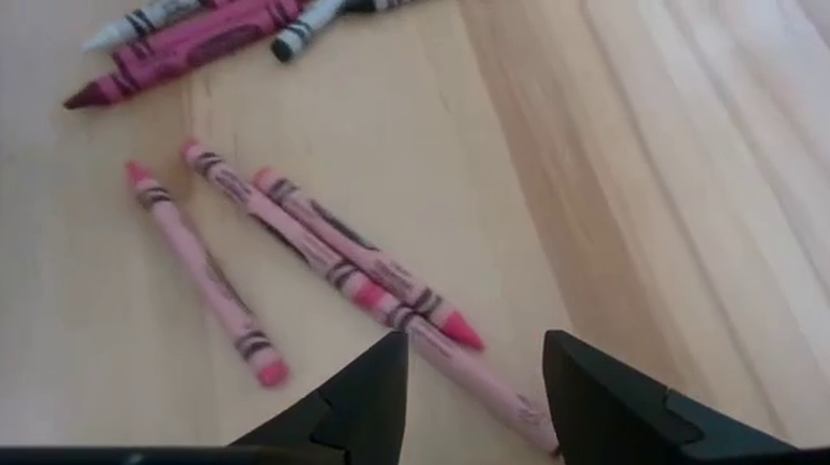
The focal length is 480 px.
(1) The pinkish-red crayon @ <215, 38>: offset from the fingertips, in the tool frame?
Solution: left: 0.092 metres, up: 0.074 metres and forward: 0.097 metres
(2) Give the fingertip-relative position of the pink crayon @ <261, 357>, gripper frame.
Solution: left: 0.062 metres, down: 0.018 metres and forward: 0.025 metres
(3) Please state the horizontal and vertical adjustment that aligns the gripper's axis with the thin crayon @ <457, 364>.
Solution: left: 0.004 metres and down: 0.022 metres
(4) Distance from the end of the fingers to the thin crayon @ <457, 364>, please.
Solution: 0.034 metres
